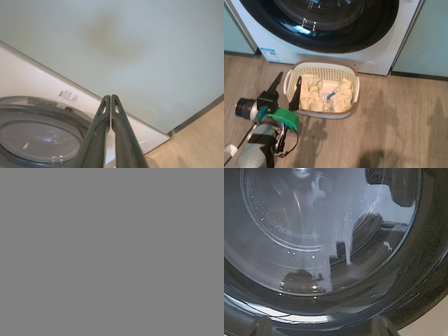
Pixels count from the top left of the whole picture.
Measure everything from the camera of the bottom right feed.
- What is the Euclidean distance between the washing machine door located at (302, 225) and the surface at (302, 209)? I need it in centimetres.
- about 2.3 cm
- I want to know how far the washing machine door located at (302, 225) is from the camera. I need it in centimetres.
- about 38.0 cm
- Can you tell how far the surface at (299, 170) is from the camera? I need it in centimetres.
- about 35.1 cm
